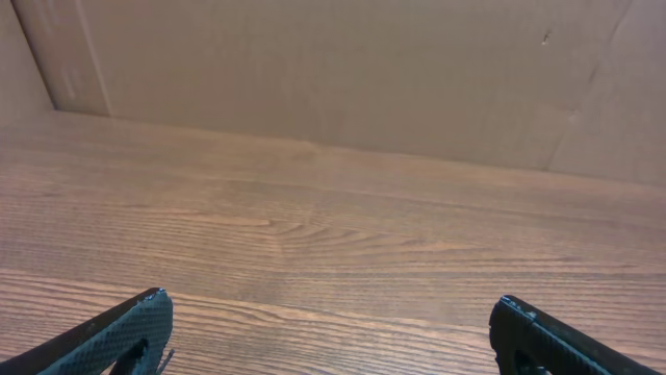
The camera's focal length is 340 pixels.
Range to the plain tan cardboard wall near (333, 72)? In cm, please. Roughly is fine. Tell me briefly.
55 cm, roughly.
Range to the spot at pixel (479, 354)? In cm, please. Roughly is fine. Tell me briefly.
28 cm, roughly.
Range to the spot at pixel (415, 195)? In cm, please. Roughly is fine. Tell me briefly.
49 cm, roughly.
